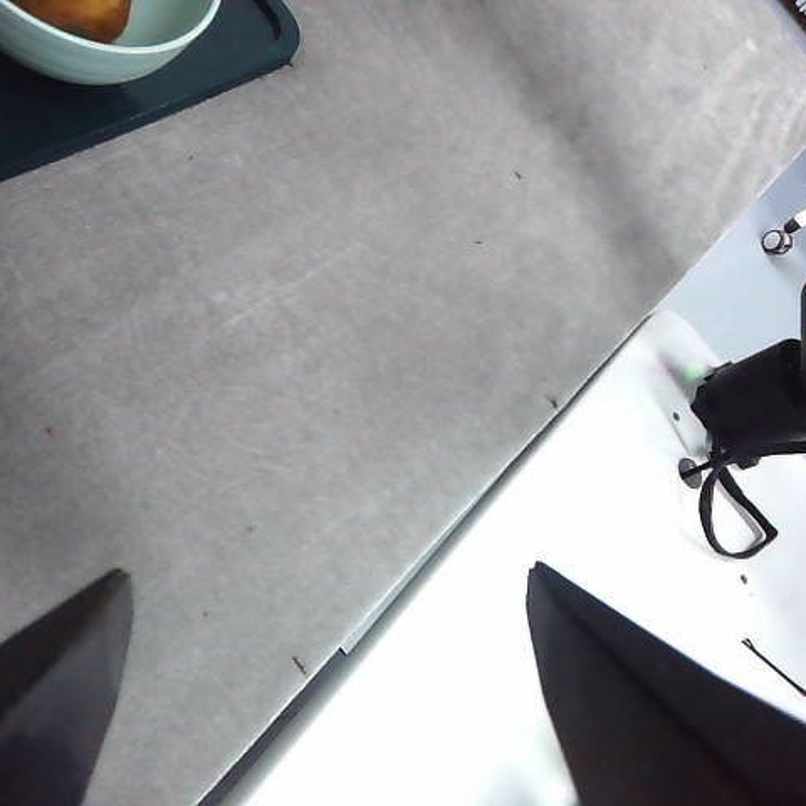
camera view, up or down, to get the fingers pointed at the bowl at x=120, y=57
1: up
2: down
=> 1
Would a move to the left bring the gripper in line with the bowl?
1: Yes
2: No
=> 1
Is the bowl still farther away than 0.6 m along the line the tool tip is pointing?
1: Yes
2: No
=> 2
